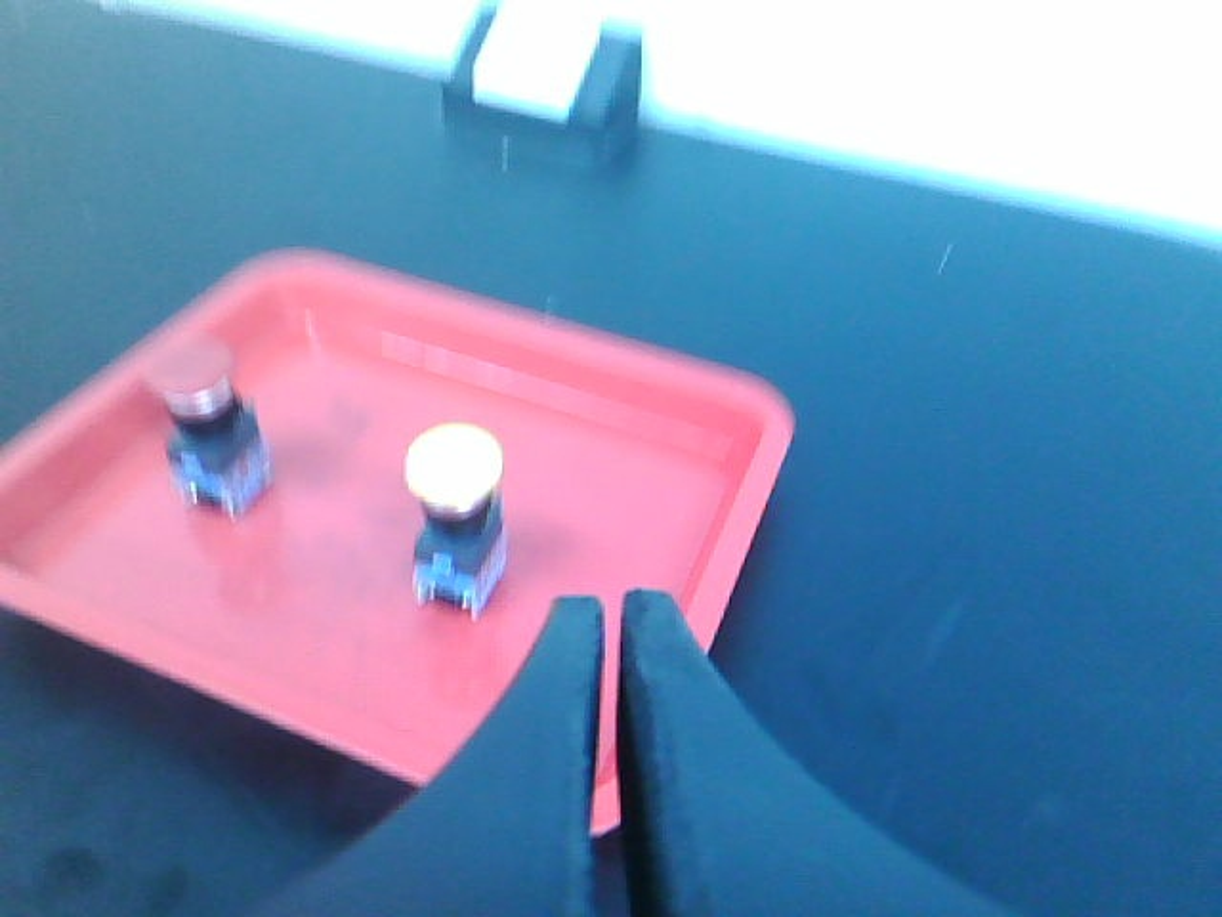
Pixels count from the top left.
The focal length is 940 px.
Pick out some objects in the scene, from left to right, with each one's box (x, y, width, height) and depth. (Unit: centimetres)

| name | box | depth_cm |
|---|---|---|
| red tray | [0, 252, 792, 581] | 49.6 |
| small bottle | [151, 340, 120, 178] | 42.9 |
| small bottle | [405, 422, 103, 197] | 37.7 |

